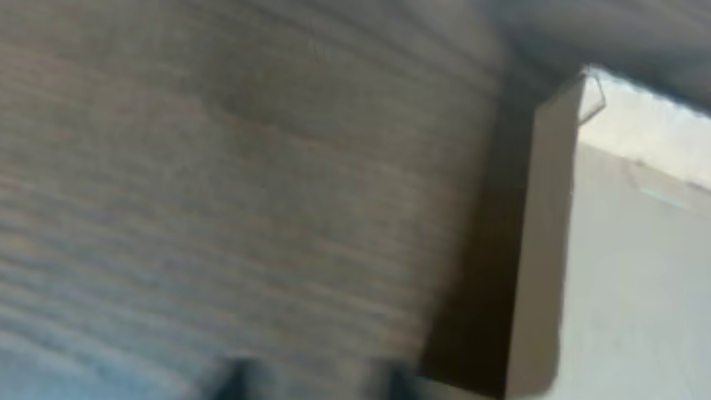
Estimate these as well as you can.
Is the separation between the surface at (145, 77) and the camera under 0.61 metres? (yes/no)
Yes.

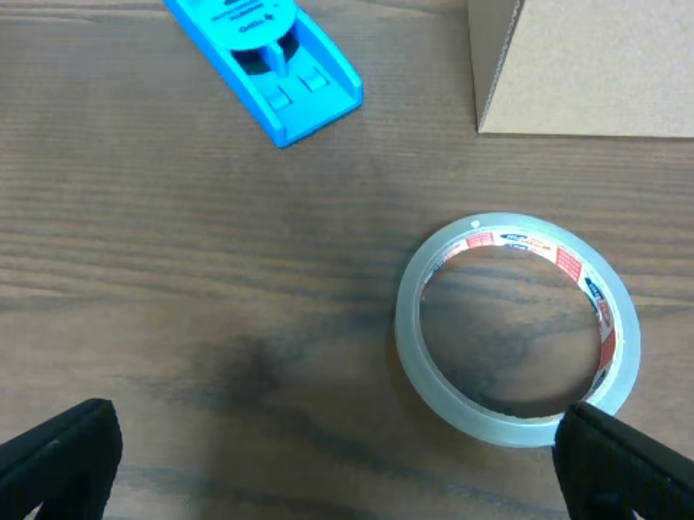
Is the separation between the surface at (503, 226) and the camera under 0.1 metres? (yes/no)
No.

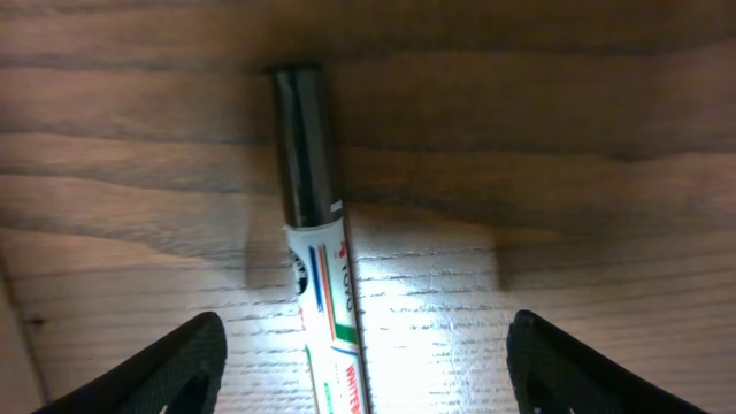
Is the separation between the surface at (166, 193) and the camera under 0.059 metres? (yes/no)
No.

